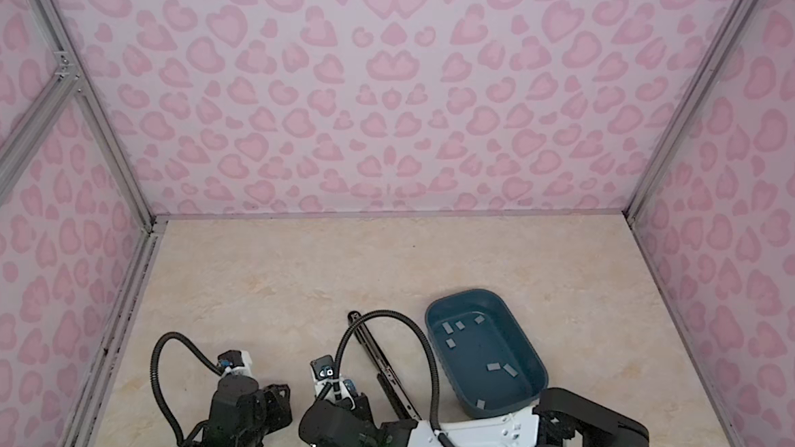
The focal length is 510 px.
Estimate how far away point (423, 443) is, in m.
0.603
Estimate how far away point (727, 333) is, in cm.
96.3
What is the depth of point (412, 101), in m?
1.040
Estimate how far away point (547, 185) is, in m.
1.212
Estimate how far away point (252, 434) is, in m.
0.748
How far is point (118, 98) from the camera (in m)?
1.023
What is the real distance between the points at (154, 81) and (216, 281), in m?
0.424
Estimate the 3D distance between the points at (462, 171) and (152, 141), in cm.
69.4
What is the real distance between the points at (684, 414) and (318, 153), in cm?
87.9
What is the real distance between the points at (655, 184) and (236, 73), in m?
0.964
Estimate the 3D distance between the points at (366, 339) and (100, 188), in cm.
65.2
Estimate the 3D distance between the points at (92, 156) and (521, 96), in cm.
89.1
